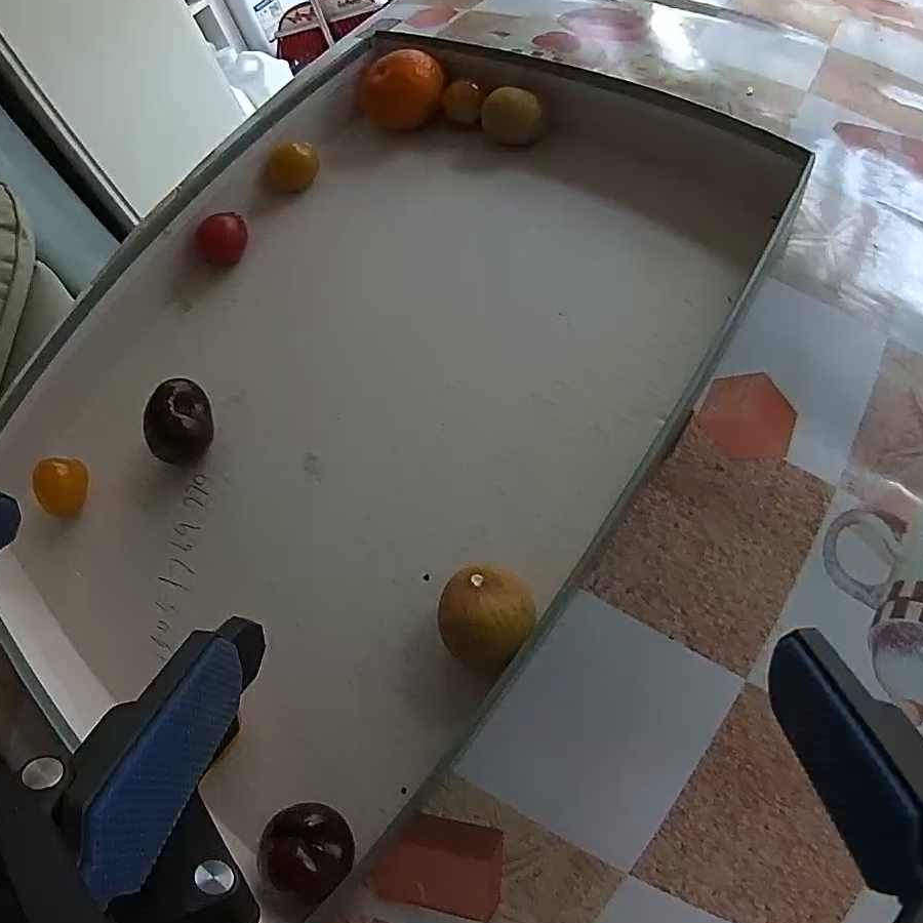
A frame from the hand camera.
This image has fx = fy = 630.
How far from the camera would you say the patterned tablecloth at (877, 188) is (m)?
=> About 0.213 meters from the camera.
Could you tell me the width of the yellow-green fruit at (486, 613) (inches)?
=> Looks like 1.0 inches.
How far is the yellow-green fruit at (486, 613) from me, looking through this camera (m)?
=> 0.146 meters from the camera.
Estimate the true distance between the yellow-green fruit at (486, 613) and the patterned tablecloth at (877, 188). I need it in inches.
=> My estimate is 9.1 inches.
